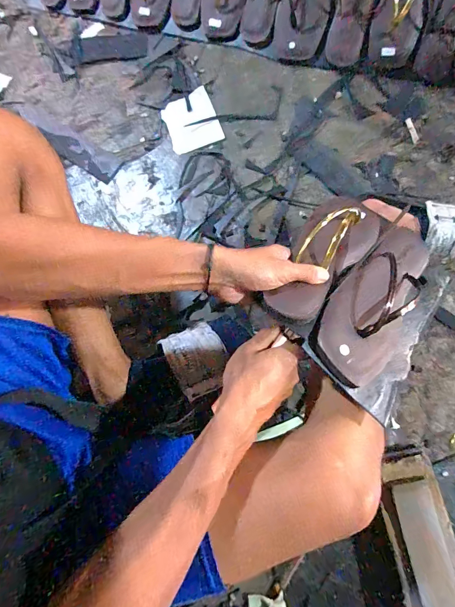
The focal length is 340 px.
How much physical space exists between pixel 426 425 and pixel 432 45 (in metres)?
0.685

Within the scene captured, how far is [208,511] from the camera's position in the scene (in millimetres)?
325

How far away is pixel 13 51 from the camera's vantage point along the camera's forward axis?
789 mm

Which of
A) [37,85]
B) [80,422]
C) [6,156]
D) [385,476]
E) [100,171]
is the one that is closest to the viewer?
[6,156]

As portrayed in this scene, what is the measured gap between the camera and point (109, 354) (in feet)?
1.541

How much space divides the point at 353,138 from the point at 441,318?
0.367 m

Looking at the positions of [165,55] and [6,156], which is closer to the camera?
[6,156]

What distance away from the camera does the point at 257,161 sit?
0.624 m

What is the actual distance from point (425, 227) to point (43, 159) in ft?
1.683

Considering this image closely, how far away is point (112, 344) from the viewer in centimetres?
47.2

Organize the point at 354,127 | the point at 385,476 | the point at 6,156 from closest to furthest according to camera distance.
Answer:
the point at 6,156 → the point at 385,476 → the point at 354,127

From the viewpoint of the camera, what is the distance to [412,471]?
46.5cm

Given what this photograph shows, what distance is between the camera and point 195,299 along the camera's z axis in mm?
582

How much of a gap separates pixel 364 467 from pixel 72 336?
365mm

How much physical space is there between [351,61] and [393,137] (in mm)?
174

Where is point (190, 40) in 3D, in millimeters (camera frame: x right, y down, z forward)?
(-73, -560, 693)

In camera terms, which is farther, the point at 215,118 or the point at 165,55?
the point at 165,55

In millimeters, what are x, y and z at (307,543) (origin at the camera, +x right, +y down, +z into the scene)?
(82, 232, 344)

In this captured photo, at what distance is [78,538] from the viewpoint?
0.366 m

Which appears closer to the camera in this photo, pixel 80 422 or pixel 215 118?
pixel 80 422

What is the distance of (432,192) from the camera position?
57.8 centimetres

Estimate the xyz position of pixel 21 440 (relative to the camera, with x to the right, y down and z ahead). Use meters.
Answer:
(-0.208, 0.139, 0.395)

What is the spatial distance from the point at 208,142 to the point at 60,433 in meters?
0.529
